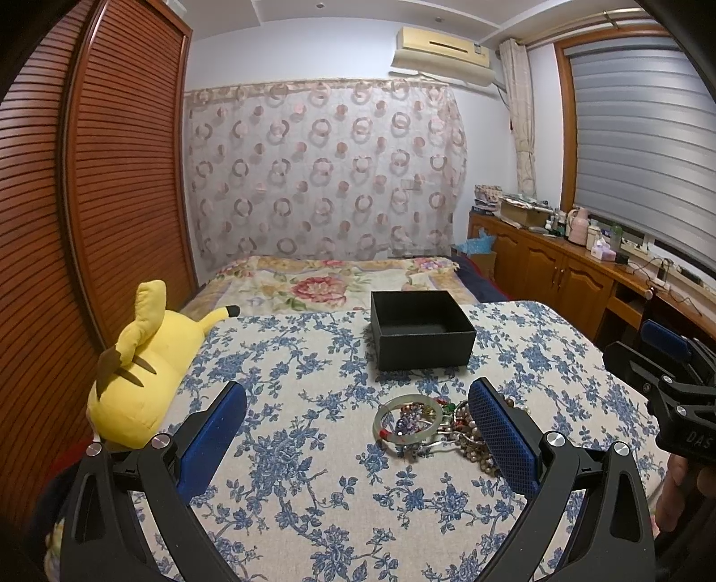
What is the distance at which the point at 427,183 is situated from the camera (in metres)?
2.070

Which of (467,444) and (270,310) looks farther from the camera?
(270,310)

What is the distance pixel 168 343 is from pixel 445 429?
601 mm

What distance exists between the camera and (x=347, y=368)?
0.358 meters

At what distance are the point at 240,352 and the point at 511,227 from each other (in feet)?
6.371

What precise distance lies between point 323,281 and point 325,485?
118.4cm

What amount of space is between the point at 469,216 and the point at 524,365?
2.256 meters

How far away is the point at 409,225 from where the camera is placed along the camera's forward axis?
222.4 cm

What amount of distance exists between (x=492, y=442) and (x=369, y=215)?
2.220m

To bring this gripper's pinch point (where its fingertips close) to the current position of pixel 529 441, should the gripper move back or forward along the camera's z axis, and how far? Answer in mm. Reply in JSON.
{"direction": "back", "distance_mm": 66}

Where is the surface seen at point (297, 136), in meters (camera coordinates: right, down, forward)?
(-0.464, -1.293, 1.803)

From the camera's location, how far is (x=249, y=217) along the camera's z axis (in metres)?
2.021

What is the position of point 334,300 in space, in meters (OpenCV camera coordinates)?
(-0.095, -0.017, 1.158)

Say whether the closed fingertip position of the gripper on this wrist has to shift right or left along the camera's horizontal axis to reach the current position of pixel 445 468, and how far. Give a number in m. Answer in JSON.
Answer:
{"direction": "right", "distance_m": 0.084}

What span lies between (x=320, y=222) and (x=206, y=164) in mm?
1095

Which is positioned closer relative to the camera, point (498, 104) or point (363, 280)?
point (363, 280)

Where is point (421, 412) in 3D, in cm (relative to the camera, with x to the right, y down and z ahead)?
(6.8, 11.5, 27.4)

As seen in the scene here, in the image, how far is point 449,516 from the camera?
174 millimetres

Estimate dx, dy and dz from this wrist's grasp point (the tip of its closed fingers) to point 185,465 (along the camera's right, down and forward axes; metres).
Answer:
(-0.049, 0.012, -0.073)

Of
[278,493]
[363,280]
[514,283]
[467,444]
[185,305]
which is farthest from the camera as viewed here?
[514,283]

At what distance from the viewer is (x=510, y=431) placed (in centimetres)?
7.3

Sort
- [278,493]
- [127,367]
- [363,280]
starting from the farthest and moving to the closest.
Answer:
[363,280] → [127,367] → [278,493]

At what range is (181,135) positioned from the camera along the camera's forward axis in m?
0.946

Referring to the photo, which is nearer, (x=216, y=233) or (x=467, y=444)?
(x=467, y=444)

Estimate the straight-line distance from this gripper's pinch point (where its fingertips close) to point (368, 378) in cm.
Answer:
21.9

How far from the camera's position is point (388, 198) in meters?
2.116

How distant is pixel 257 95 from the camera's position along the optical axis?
1.583 m
